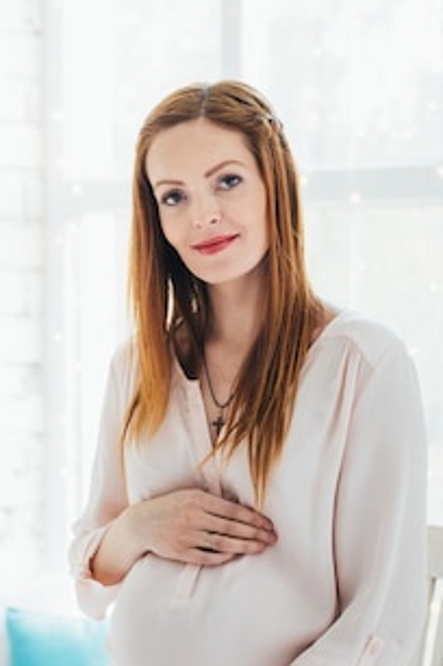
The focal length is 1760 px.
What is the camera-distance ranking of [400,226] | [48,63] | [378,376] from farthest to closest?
[48,63]
[400,226]
[378,376]

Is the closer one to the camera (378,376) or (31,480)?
(378,376)

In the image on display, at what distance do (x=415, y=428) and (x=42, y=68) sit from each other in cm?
209

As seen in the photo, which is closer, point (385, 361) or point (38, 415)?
point (385, 361)

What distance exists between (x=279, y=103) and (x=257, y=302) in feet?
4.53

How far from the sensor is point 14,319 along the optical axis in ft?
12.5

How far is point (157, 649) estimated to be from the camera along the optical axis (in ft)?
6.64

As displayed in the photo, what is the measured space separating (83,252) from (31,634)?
839 millimetres

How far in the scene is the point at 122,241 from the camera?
378cm

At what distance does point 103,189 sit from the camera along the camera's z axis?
3774 millimetres

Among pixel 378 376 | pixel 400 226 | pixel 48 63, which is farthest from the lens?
pixel 48 63

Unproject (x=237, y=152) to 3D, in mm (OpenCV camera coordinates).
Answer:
(19, -213, 2079)

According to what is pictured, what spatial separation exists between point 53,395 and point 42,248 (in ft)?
1.07

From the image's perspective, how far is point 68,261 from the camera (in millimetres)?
3853

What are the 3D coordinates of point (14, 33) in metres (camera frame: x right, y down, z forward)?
(-0.45, -0.65, 3.80)

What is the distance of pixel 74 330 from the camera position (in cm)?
386

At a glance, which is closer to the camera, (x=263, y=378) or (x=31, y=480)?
(x=263, y=378)

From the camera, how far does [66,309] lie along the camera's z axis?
3857mm

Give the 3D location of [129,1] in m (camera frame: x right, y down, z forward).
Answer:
(-0.20, -0.71, 3.76)

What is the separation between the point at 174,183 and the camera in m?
2.10

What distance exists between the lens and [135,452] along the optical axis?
2162 millimetres

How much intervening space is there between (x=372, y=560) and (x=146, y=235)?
1.66 feet

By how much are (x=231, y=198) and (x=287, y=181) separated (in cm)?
8
